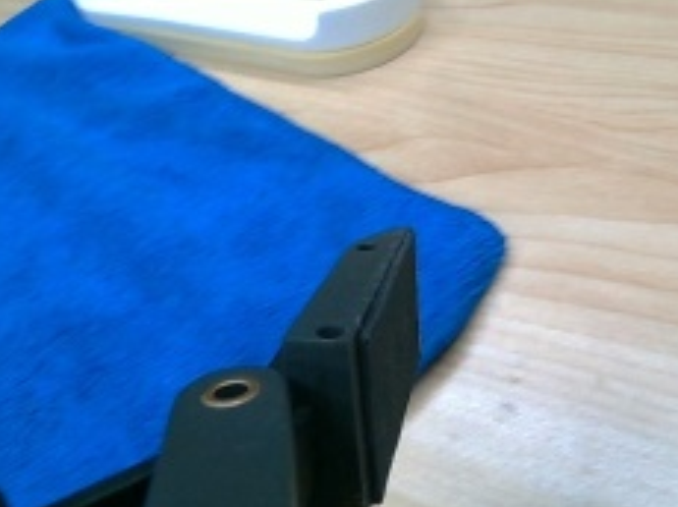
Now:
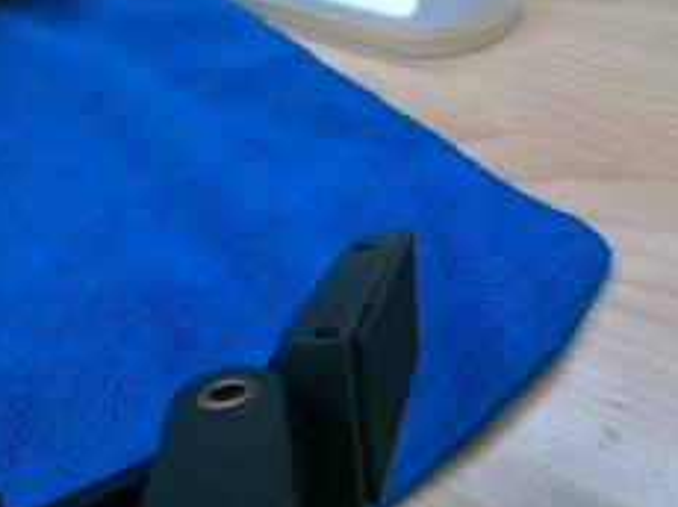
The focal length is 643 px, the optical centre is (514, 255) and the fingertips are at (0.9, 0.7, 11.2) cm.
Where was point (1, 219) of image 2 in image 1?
out of view
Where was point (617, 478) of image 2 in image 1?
[513, 448]
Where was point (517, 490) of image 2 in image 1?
[417, 469]
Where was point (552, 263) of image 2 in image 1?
[446, 255]
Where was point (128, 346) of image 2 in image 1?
[42, 377]
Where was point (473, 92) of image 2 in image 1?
[378, 104]
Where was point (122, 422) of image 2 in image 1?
[36, 451]
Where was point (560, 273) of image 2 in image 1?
[452, 263]
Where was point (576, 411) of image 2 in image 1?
[474, 390]
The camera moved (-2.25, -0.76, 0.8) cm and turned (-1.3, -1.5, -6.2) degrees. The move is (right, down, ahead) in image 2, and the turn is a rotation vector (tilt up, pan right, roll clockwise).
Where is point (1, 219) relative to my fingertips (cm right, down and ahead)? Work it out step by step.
Match in image 1: out of view, so can't triangulate
Depth: about 18.4 cm
Right of the camera: about -14.9 cm
Down from the camera: about -1.0 cm
From the fingertips = (right, down, depth) - fingertips = (-14.9, -1.0, 18.4) - (0.9, 0.7, 11.2) = (-15.8, -1.7, 7.2) cm
Is that point where the fingertips would close? no
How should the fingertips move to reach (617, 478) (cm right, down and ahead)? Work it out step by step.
Match in image 1: (513, 448)
Lens distortion: small
Corrected for the turn = (513, 448) rotated by (1.3, 1.5, 6.2) degrees = (510, 432)
Parallax in x = 510 - 617 = -107 px
Pixels from centre = 510 - 514 = -4 px
Depth = (focal length * move right - pixels from centre * move ahead) / parallax = (643 * (-2.25) - (-4) * 0.8) / (-107) = (-1446.75 - (-3.2)) / (-107) = -1443.55 / (-107) = 13.5 cm
Right of the camera = (x - centre x) * depth / focal length = (617 - 514) * 13.5 / 643 = 2.2 cm
Down from the camera = (y - centre y) * depth / focal length = (478 - 255) * 13.5 / 643 = 4.7 cm
From the fingertips = (right, down, depth) - fingertips = (2.2, 4.7, 13.5) - (0.9, 0.7, 11.2) = (1.3, 4.0, 2.3) cm
Is that point where the fingertips would close? no
